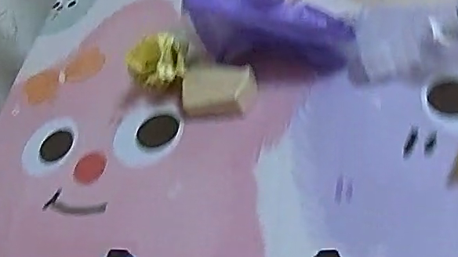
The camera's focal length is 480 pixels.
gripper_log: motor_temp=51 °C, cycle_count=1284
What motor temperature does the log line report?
The log line reports a motor temperature of 51 °C.

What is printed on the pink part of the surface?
A smiling cartoon face

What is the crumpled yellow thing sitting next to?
It is next to a pale tan block.

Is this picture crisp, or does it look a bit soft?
It looks rather soft and slightly blurry.

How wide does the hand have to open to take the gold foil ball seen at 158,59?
about 5.2cm

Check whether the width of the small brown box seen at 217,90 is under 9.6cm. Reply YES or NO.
YES

